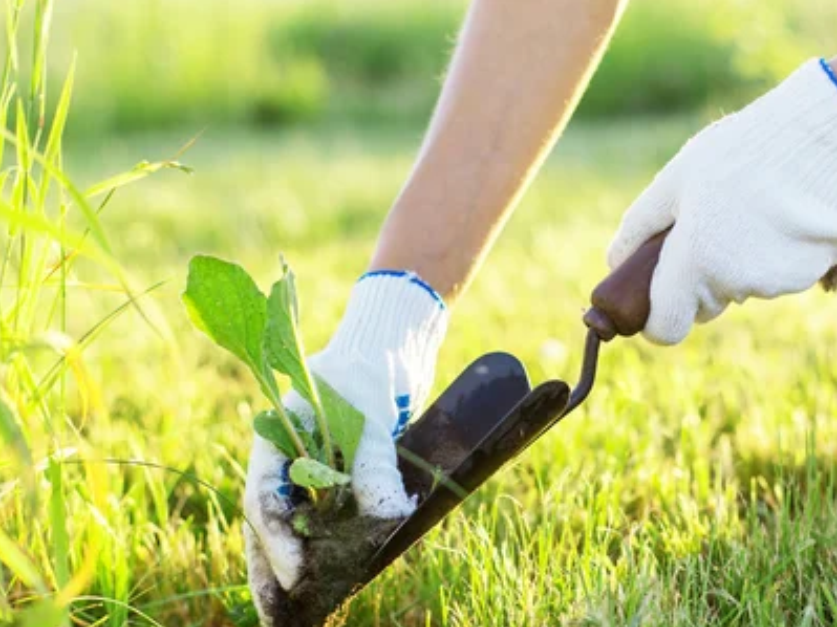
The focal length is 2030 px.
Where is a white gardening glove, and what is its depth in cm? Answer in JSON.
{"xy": [387, 405], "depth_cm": 96.8}
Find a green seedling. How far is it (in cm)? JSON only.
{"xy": [273, 359], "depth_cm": 89.5}
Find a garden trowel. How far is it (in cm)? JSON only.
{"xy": [470, 445], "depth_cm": 96.5}
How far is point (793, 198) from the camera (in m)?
0.910
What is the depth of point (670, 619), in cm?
86.7
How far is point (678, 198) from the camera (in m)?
0.923
